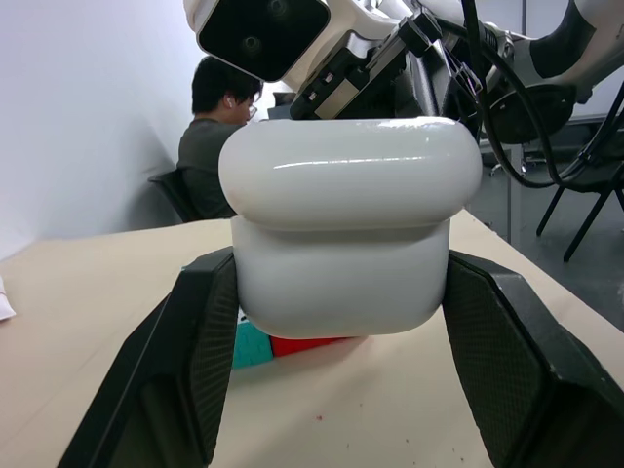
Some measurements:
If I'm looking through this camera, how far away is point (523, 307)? The depth is 0.066 metres.
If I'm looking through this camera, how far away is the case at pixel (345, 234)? The depth is 0.083 metres.
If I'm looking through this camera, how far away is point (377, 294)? The depth is 0.085 metres.
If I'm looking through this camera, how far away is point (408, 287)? The depth is 0.085 metres.
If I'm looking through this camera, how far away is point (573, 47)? The depth is 0.269 metres.
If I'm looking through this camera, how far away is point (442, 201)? The depth is 0.076 metres.
